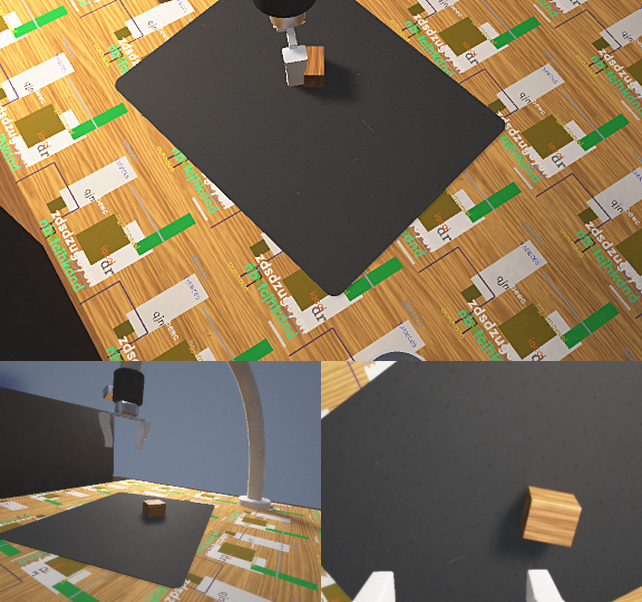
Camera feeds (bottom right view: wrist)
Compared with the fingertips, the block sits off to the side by 70 millimetres to the right.
